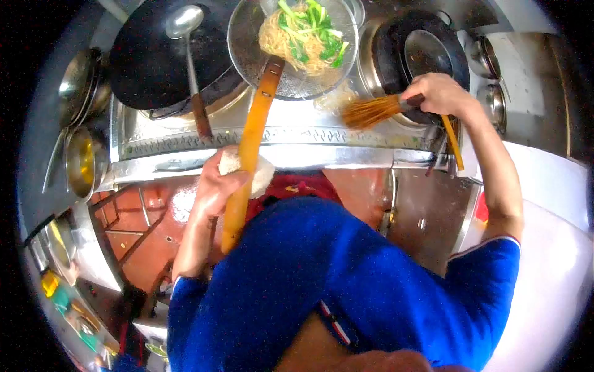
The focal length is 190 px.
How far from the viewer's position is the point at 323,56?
1.217ft

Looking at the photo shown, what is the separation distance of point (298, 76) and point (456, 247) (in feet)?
4.21

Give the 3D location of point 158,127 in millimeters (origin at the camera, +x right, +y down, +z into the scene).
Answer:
(-513, -212, 465)

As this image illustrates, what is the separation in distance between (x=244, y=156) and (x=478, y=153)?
1.387 feet

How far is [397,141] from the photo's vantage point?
0.70 m

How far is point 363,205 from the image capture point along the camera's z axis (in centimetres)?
174.9

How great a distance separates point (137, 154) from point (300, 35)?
2.055ft

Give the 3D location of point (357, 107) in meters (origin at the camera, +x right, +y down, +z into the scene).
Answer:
(0.131, -0.233, 0.488)

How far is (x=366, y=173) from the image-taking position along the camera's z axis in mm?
1854

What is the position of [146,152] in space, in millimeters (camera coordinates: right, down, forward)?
(-563, -129, 463)

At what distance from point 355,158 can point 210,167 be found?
18.16 inches

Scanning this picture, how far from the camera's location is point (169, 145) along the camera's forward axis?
491 mm

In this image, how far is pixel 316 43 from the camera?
0.34 m

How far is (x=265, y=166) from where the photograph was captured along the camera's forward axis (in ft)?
1.12

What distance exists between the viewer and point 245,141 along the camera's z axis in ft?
0.99

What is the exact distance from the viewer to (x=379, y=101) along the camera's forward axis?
0.44 meters
